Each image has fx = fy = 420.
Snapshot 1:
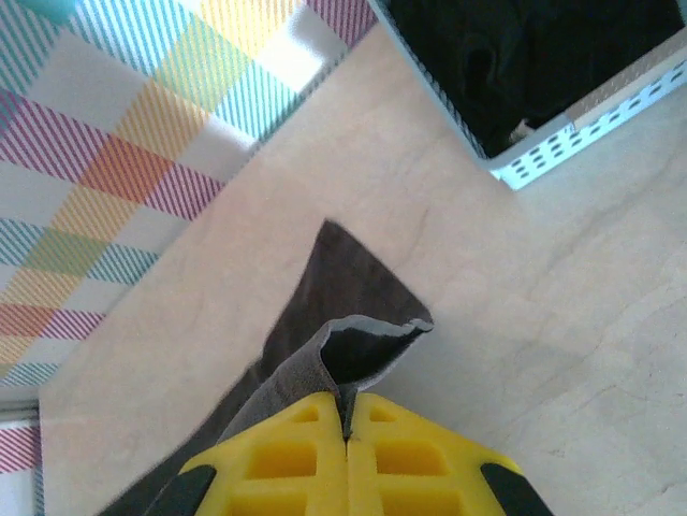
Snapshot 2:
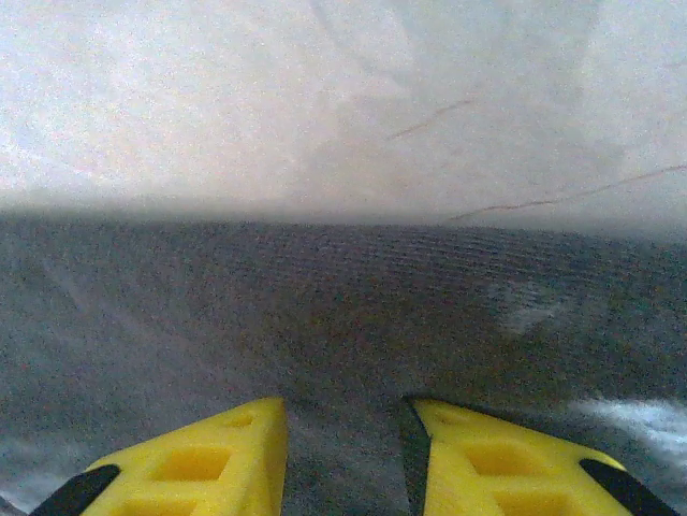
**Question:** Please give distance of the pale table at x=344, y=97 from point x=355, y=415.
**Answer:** I get 6.9 cm.

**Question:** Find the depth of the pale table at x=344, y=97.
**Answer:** The pale table at x=344, y=97 sits about 6.1 cm away.

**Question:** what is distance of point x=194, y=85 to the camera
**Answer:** 6.6 cm.

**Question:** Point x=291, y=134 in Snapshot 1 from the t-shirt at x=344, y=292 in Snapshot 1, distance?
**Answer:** 23.5 cm

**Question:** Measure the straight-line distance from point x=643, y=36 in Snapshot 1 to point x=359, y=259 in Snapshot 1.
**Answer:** About 29.8 cm, straight-line.

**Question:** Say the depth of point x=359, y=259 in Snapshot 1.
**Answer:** Approximately 45.6 cm.

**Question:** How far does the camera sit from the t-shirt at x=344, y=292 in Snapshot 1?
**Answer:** 46.2 cm.

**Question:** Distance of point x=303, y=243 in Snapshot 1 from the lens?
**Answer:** Estimated at 51.0 cm.

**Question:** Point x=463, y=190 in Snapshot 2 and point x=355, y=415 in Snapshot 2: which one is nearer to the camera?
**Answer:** It's point x=463, y=190 in Snapshot 2.

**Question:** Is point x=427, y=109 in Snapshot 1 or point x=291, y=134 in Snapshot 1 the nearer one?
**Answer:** Point x=427, y=109 in Snapshot 1 is nearer the lens.

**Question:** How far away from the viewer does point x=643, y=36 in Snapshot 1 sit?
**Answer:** 30.3 cm, roughly.

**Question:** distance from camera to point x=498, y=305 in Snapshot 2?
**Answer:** 7.3 cm, roughly.

